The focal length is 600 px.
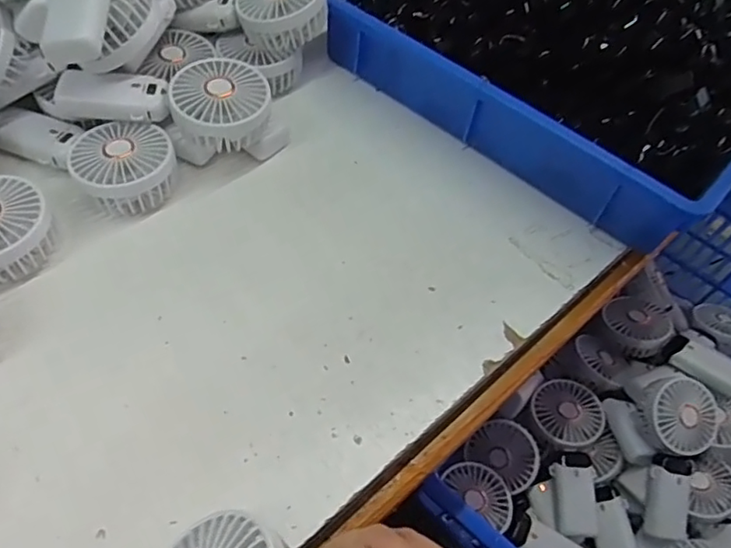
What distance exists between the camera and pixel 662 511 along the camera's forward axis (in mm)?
728

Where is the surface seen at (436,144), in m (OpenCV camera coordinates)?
(0.070, -0.131, 0.607)

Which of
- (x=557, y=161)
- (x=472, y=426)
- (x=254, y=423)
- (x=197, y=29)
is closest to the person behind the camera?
(x=254, y=423)

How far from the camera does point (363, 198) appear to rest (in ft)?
1.879

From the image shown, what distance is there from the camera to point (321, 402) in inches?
17.05

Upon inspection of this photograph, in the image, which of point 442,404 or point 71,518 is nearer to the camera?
point 71,518

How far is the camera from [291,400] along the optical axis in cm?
43.0

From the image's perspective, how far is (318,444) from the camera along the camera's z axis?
41.5cm

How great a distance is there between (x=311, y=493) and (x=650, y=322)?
617 millimetres

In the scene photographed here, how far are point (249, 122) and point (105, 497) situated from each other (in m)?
0.315

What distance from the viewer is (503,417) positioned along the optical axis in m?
0.754

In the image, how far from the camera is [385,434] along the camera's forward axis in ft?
1.389

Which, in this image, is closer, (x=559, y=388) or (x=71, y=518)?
(x=71, y=518)

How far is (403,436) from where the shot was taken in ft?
1.391

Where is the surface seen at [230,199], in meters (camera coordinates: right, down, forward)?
(-0.127, -0.069, 0.551)

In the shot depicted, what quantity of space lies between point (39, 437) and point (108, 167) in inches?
8.88

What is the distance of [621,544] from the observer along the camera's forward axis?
714 mm

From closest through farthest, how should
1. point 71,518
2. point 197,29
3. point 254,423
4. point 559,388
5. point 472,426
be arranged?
point 71,518 < point 254,423 < point 472,426 < point 197,29 < point 559,388

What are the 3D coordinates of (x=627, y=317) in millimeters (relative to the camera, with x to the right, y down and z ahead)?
(357, 60, 834)

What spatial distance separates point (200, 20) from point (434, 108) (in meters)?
0.254

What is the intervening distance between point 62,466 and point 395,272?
0.292 metres

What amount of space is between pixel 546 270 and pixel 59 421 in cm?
40.4

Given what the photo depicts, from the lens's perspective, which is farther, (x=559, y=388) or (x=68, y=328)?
(x=559, y=388)
